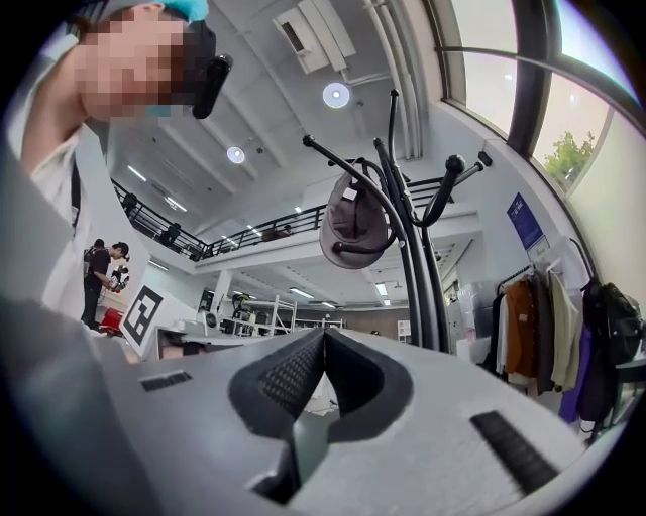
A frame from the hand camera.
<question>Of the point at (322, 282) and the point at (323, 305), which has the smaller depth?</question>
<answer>the point at (322, 282)</answer>
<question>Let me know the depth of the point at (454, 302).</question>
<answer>~1.83 m</answer>
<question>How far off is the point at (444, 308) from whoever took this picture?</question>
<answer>~0.17 m</answer>
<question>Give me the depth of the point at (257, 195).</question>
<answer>~4.94 m</answer>
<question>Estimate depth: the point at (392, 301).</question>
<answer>~5.22 m</answer>
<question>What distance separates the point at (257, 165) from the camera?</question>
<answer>~4.72 m</answer>
